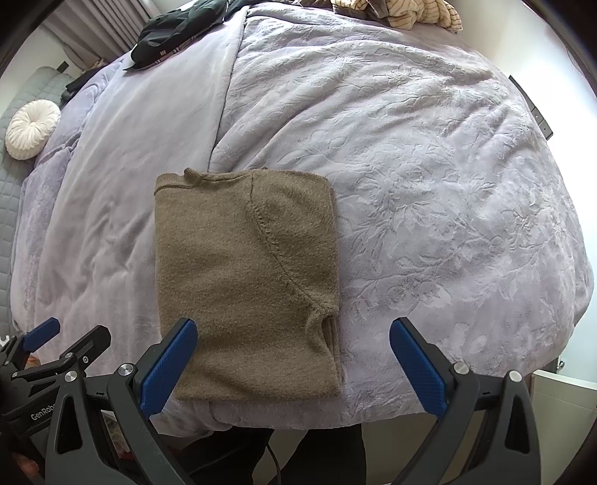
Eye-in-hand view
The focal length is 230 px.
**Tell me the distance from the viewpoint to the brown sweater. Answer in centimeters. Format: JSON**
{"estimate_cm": 22.1}

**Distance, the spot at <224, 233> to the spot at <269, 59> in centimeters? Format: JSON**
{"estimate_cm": 40.9}

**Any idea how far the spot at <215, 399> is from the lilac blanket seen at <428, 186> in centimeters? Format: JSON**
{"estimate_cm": 36.0}

